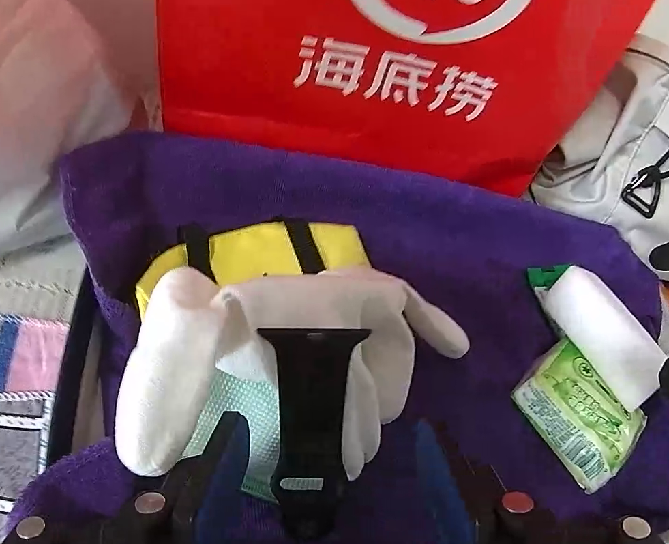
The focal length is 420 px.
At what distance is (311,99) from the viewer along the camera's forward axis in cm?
19.2

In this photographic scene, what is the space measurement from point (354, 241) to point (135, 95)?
149mm

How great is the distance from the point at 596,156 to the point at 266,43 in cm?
22.9

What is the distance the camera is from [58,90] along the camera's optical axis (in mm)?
143

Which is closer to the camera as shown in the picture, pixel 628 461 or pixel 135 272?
pixel 135 272

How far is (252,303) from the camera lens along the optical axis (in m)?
0.120

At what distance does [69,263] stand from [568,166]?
31.7 centimetres

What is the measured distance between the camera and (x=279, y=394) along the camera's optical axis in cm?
12.4

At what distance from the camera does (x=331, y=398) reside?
12.6 cm

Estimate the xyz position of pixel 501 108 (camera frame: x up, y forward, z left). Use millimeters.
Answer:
(87, 196, -86)

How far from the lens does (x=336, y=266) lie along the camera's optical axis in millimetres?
189

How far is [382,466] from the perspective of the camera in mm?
166

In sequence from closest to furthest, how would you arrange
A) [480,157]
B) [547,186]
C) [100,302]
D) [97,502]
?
[97,502], [100,302], [480,157], [547,186]

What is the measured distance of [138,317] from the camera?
0.500 ft

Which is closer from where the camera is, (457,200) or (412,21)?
(412,21)

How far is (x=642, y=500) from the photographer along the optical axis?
169mm

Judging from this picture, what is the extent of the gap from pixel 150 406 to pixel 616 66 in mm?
312

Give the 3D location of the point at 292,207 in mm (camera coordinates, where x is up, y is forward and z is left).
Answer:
(34, 217, 22)

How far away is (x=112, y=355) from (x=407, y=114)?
0.177 meters

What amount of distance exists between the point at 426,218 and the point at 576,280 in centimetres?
9.1

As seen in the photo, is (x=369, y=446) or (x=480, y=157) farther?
(x=480, y=157)

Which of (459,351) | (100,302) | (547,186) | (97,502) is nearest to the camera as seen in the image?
(97,502)

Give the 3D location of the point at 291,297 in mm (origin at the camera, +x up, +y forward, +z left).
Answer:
(-8, 128, 13)
